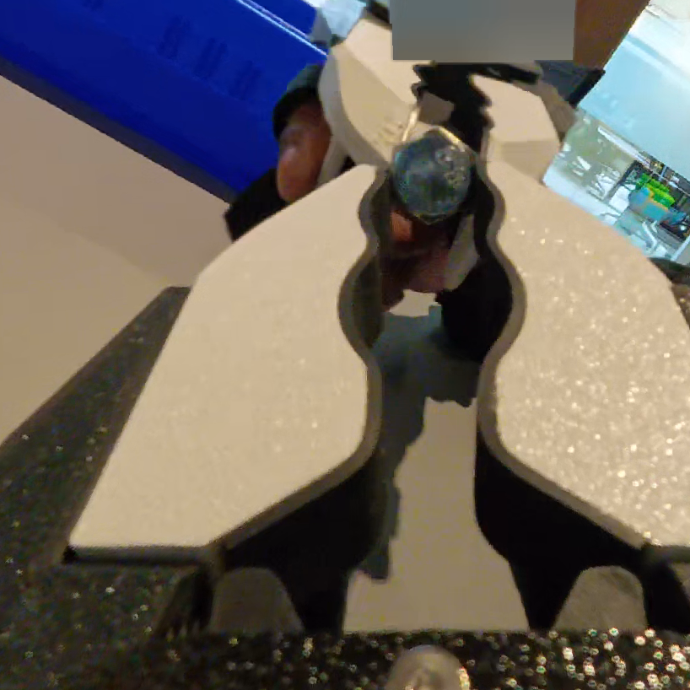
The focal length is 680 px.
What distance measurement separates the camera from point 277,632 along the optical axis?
0.062 meters

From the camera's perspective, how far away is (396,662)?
57mm

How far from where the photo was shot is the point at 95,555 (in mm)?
71

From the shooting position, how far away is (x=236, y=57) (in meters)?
0.374

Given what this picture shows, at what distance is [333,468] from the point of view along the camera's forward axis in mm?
74

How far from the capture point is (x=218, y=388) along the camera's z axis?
0.276ft

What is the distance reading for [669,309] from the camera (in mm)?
88
